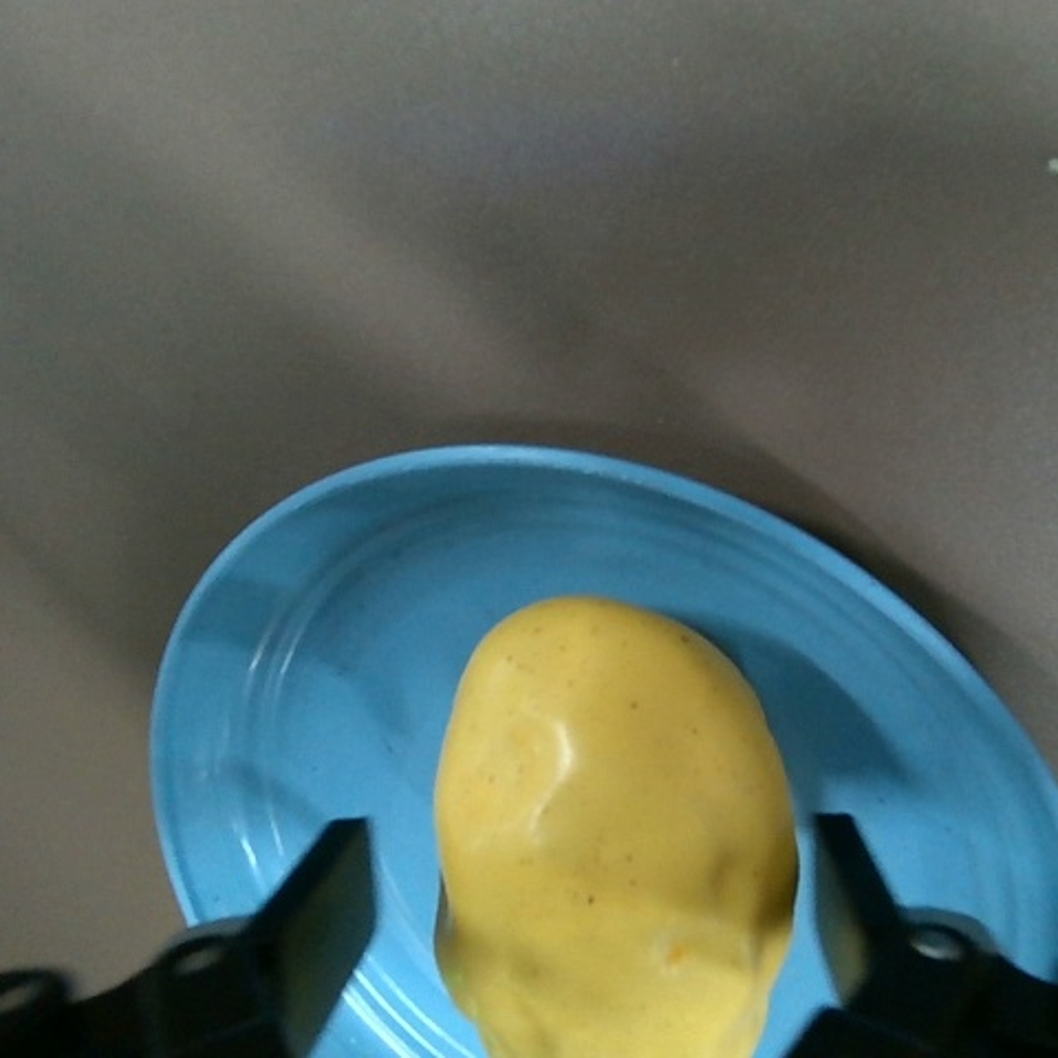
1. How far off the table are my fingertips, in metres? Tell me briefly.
To bring its tips level with the table, the hand must descend 0.018 meters.
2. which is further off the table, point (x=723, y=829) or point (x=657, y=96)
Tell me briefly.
The one that's higher is point (x=723, y=829).
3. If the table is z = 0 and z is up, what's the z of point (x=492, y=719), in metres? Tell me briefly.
Relative to the table, the height of point (x=492, y=719) is 0.043 meters.
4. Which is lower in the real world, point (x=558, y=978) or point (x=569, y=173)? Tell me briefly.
Of point (x=558, y=978) and point (x=569, y=173), point (x=569, y=173) is lower.
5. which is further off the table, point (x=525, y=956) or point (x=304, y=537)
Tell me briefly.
Of point (x=525, y=956) and point (x=304, y=537), point (x=525, y=956) is higher.
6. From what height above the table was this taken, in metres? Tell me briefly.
The camera is 0.145 meters above the table.
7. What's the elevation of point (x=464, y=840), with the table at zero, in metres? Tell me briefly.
Measured up from the table, point (x=464, y=840) is at 0.051 meters.
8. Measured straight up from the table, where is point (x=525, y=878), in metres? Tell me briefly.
Relative to the table, the height of point (x=525, y=878) is 0.054 meters.
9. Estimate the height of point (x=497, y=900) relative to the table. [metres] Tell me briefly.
Measured up from the table, point (x=497, y=900) is at 0.054 meters.
